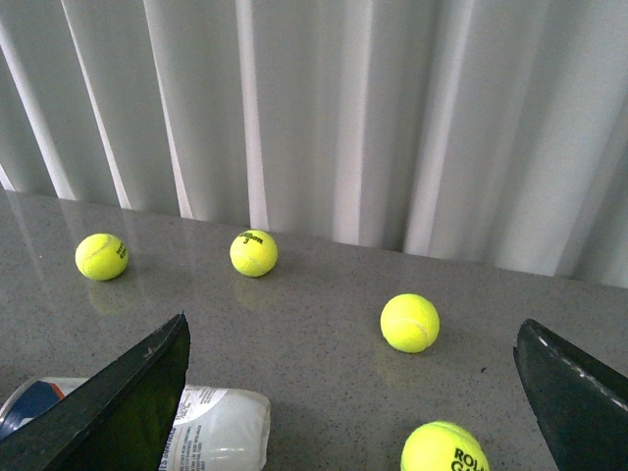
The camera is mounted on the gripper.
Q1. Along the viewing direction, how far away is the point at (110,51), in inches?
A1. Somewhere near 23.9 in.

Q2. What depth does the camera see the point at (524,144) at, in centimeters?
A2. 56.0 cm, roughly.

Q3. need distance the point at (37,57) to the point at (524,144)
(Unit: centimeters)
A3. The distance is about 77.8 cm.

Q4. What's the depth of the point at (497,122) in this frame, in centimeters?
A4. Approximately 54.8 cm.

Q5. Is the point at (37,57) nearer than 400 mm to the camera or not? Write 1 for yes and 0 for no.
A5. 0

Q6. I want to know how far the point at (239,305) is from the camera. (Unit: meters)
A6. Roughly 0.532 m.

